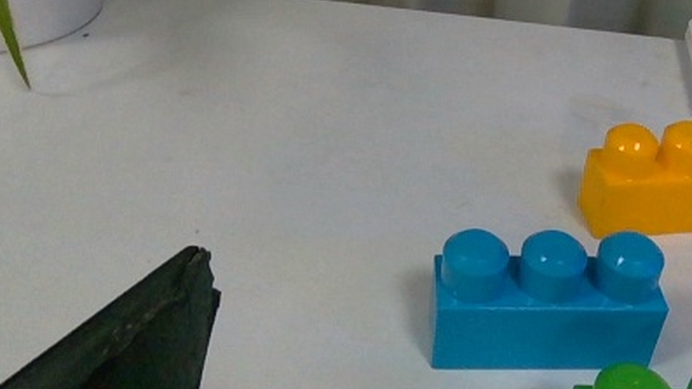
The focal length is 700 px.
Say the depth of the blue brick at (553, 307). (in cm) Roughly 28 cm.
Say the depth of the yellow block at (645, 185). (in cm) Roughly 36 cm.
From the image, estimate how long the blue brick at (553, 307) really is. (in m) Roughly 0.09 m.
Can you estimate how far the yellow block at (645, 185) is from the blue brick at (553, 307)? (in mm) Roughly 107 mm.
